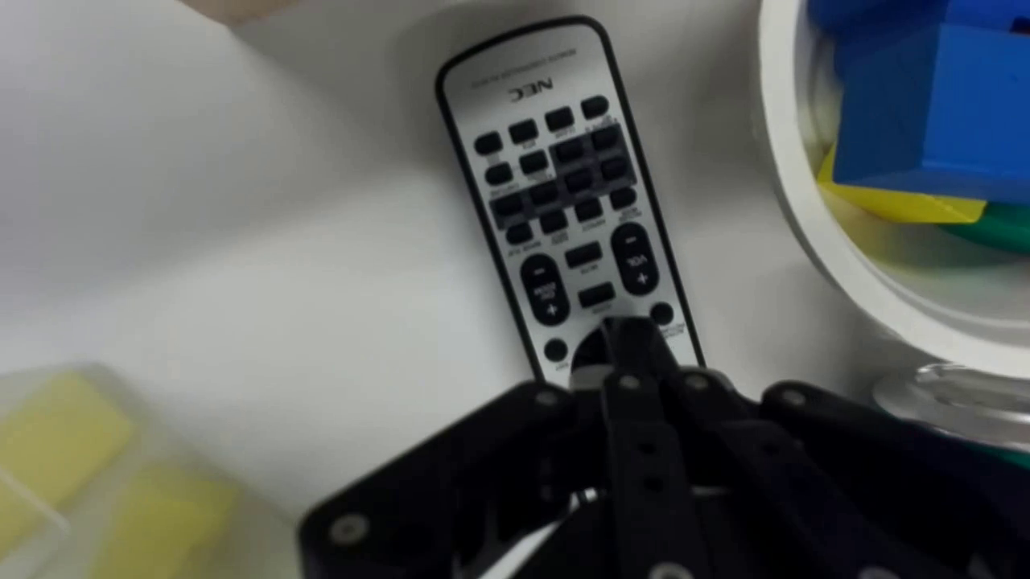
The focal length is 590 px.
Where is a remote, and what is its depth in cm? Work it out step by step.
Position in the image: (531, 93)
Edges: (485, 234), (651, 184)
Size in the image = √((651 − 485)² + (234 − 184)²) = 173 px
Actual size ≈ 4.9 cm
Depth = focal length × actual size ÷ size in the image = 590 × 4.9 ÷ 173 = 16.7 cm
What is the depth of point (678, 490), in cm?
8.7
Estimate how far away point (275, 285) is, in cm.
18.0
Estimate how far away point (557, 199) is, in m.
0.164
